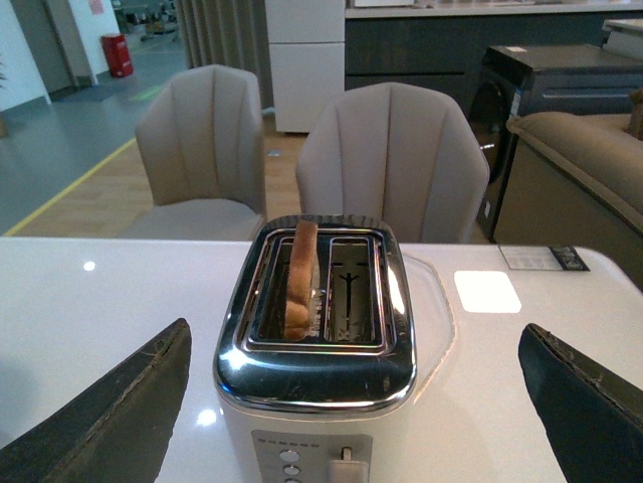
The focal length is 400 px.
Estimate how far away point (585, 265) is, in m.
0.686
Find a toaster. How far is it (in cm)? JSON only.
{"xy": [317, 377], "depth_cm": 27.5}
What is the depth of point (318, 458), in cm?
29.0
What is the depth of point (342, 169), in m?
1.123
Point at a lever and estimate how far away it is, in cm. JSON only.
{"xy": [343, 460], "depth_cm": 28.9}
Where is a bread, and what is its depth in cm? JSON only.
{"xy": [299, 276], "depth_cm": 32.2}
